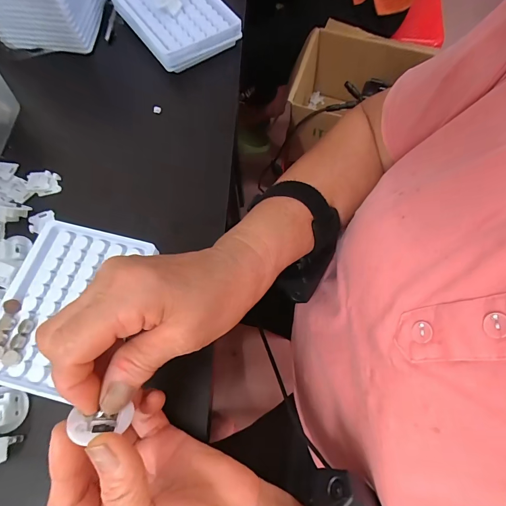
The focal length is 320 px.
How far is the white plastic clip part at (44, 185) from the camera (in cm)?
30.2
